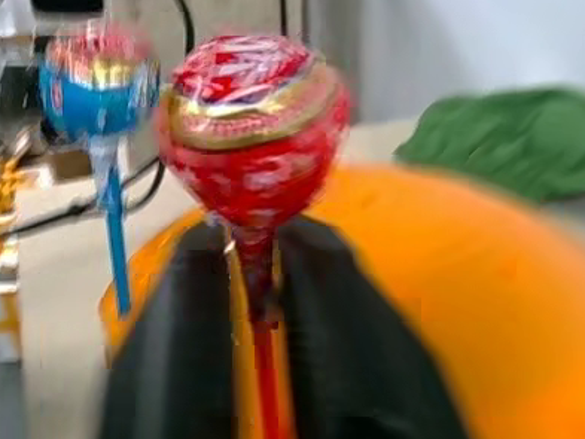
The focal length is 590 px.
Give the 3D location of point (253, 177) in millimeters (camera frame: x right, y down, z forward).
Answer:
(-5, -6, 79)

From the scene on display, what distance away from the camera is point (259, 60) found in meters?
0.086

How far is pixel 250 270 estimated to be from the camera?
91mm

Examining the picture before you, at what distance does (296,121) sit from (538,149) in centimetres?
62.9

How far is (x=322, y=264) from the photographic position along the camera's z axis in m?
0.085

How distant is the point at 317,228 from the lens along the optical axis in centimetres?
9.5

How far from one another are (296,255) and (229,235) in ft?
0.036

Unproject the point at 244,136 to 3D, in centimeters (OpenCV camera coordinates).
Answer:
(-0.7, -1.1, 7.9)

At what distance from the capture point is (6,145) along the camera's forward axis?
389mm

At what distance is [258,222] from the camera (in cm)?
8.5

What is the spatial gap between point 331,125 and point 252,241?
0.068ft

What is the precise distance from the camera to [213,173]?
0.080 metres

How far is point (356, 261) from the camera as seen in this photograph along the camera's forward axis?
8.9 cm

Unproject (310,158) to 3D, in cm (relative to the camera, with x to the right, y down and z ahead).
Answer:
(0.2, -0.8, 8.2)

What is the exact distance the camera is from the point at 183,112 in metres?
0.082
